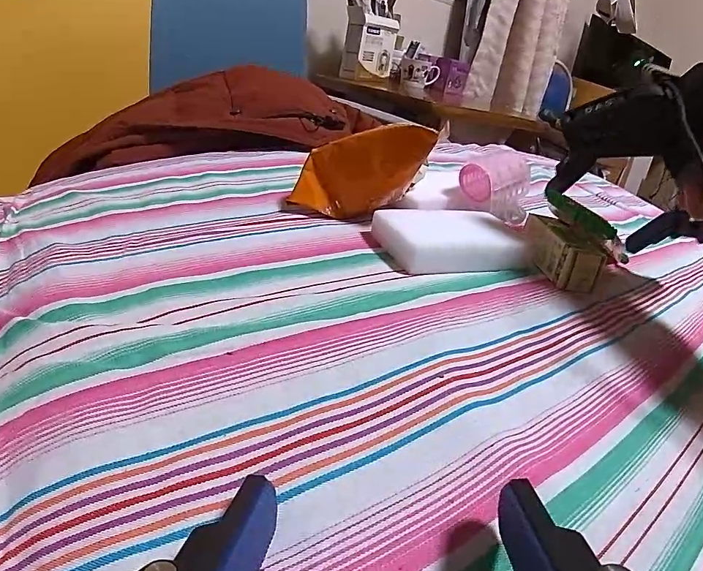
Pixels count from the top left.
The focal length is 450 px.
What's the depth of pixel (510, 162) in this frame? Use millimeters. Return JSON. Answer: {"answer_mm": 347}
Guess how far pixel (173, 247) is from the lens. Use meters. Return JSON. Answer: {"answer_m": 0.251}
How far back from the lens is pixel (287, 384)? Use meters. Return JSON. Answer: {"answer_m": 0.162}
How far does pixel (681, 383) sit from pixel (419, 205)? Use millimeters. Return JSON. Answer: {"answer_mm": 221}
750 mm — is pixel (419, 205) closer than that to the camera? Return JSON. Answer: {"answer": true}
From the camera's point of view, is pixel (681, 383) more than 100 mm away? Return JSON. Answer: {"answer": true}
